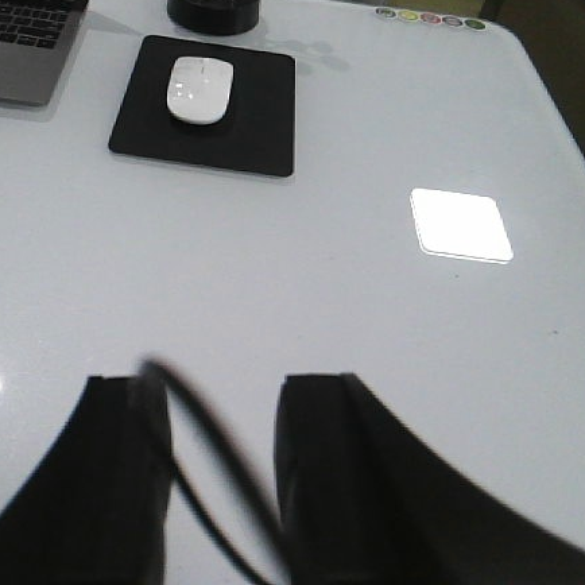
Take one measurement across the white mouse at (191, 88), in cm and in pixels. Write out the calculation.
True size ≈ 5.6 cm
Edge pixels: (169, 85), (229, 95)
Apparent size = √((229 - 169)² + (95 - 85)²) = 61 px
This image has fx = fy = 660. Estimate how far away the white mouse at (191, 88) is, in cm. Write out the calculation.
Distance from the camera = focal length · true size / apparent size = 660 · 5.6 / 61 = 60.6 cm
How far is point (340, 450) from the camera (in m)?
0.092
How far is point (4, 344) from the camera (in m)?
0.427
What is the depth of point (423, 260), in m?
0.522
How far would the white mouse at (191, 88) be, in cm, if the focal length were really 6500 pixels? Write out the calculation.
Distance from the camera = focal length · true size / apparent size = 6500 · 5.6 / 61 = 596.7 cm
